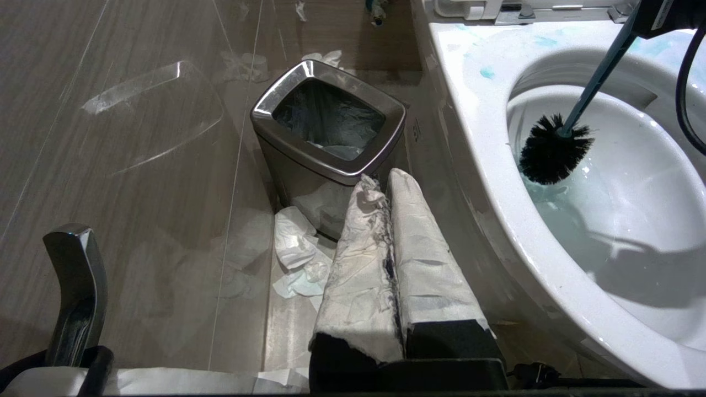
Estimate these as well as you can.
Operator: Distance of the spot at pixel (x=314, y=223) from the lens? (Unit: centimeters)
Robot: 81.1
Operator: Is the camera closer to the spot at pixel (x=609, y=95) than to the spot at pixel (x=44, y=314)? (Y/N)
Robot: N
Operator: Can you tell me whether the spot at pixel (x=241, y=129) or the spot at pixel (x=586, y=277) is closer to the camera?
Robot: spot at pixel (x=586, y=277)
Operator: Where along the depth axis is the spot at pixel (x=266, y=306), counting from the camera? (Unit: centimeters)
Robot: 74.5
Operator: How far does the camera sit from the spot at pixel (x=486, y=210)? (Unit: centimeters)
Robot: 40.6
Operator: What's the as-the-crow-flies distance from the spot at pixel (x=241, y=129) to the spot at pixel (x=486, y=210)? (Unit: centimeters)
Robot: 43.3
